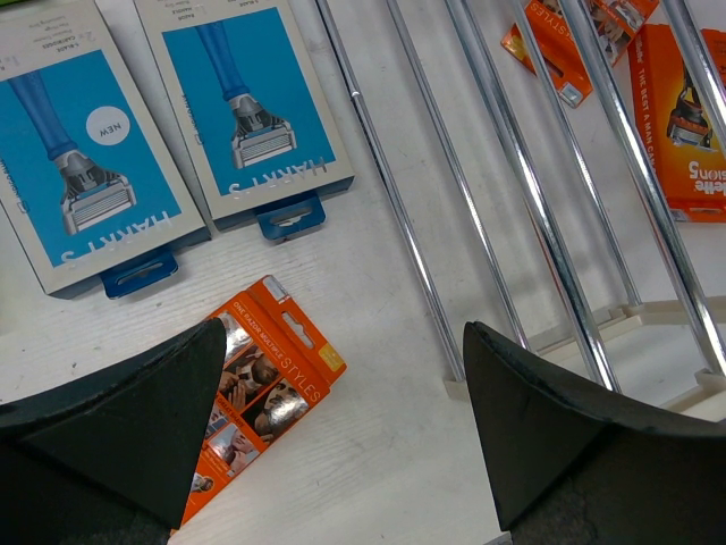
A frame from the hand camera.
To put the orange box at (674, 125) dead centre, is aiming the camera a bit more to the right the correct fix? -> Yes.
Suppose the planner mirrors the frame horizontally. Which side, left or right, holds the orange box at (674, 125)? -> Left.
